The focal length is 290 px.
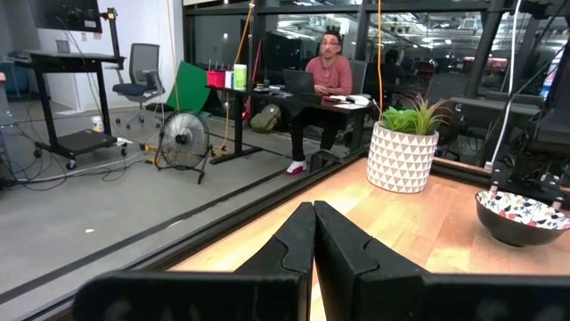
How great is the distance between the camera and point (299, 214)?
0.091 m

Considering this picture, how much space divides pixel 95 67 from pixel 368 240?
307.9 centimetres

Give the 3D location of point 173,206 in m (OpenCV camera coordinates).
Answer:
(-0.815, 0.302, 2.051)

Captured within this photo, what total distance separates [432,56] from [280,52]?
173.7 cm

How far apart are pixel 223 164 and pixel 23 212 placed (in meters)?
1.525

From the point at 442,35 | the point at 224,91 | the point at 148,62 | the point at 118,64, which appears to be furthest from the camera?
the point at 148,62

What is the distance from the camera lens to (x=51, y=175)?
2.363 metres

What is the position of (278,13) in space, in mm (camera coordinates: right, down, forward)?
(-112, -1843, 3524)

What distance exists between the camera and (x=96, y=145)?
262.2cm

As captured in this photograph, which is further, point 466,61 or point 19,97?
point 19,97

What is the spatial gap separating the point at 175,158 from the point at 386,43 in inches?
101.20

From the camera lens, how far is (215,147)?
3286 mm

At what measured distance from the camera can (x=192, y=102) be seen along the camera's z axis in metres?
3.525

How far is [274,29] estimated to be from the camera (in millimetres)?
3580

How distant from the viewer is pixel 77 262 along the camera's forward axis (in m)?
1.457

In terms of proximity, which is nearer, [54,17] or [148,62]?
[54,17]

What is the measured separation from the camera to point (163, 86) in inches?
137.77

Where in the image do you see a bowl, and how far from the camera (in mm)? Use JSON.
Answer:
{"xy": [525, 214], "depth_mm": 474}
